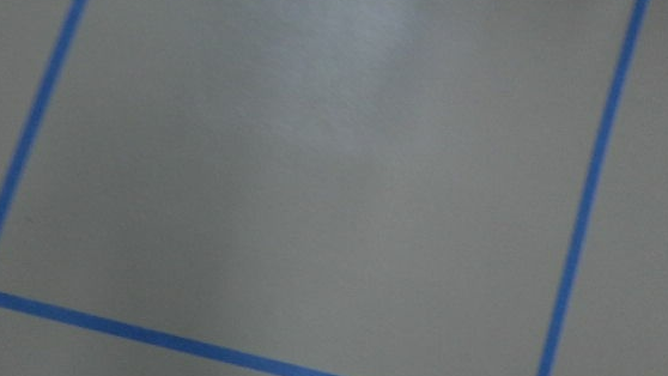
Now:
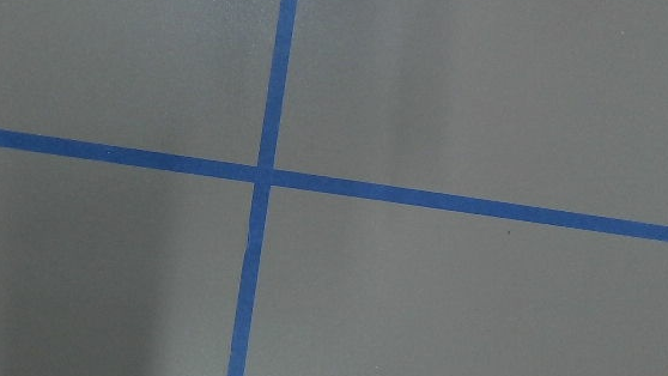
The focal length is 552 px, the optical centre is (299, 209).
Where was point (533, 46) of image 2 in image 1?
out of view
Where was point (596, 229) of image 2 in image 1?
out of view
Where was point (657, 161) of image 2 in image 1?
out of view
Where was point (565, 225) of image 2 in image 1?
out of view
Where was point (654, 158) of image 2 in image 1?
out of view
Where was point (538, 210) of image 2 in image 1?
out of view
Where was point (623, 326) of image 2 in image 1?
out of view
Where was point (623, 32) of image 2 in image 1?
out of view
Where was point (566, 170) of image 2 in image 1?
out of view
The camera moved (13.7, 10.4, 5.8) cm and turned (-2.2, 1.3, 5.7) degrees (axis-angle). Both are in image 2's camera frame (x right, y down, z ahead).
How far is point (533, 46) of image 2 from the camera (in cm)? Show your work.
Match in image 1: out of view, so can't triangulate
Depth ~ 36.6 cm
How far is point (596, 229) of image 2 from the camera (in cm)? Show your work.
Match in image 1: out of view, so can't triangulate
Depth ~ 37.1 cm
